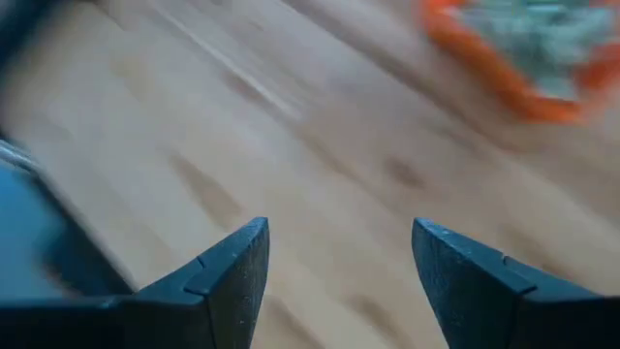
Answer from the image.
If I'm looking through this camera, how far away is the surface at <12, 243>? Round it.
That's 34 centimeters.

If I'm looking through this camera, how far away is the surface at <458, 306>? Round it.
That's 8 centimeters.

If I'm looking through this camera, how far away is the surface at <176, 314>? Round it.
That's 5 centimeters.

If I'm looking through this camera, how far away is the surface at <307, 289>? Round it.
That's 28 centimeters.

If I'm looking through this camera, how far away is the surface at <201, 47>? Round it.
That's 34 centimeters.

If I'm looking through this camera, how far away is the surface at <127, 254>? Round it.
That's 32 centimeters.

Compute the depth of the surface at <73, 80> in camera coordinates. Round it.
Looks like 37 centimeters.

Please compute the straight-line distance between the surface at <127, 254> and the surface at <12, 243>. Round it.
Roughly 14 centimeters.

